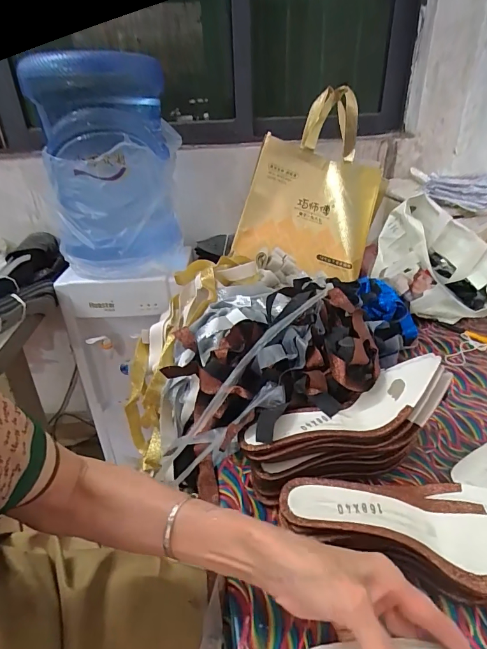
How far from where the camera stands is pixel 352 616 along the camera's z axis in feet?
0.843

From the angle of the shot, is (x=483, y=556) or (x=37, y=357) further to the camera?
(x=37, y=357)

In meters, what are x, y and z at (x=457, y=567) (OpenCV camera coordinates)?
(0.184, 0.209, 0.328)

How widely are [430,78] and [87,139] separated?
0.979m

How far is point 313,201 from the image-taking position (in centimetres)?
97.2

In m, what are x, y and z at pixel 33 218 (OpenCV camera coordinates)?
(-0.607, -0.307, 1.099)

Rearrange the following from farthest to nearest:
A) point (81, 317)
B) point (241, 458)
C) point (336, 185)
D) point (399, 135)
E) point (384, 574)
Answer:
1. point (399, 135)
2. point (336, 185)
3. point (81, 317)
4. point (241, 458)
5. point (384, 574)

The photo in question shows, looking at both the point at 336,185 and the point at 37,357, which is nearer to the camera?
the point at 336,185

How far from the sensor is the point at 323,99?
0.934m

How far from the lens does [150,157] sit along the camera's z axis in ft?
2.474

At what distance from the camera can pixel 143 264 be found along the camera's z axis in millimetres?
818

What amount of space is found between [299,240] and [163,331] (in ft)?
1.512

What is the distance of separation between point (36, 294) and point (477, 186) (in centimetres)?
98.1

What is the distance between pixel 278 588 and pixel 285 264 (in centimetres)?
62.6

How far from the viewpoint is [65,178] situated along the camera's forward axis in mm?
736

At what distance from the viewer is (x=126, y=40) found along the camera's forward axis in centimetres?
114.3

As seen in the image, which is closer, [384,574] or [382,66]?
[384,574]

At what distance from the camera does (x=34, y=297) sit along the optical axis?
0.802m

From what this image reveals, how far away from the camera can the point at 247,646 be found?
1.080ft

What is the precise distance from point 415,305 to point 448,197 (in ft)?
0.857

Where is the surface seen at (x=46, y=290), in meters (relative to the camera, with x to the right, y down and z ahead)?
(-0.431, -0.074, 0.831)

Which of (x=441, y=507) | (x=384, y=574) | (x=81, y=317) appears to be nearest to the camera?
(x=384, y=574)

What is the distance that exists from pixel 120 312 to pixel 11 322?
8.35 inches
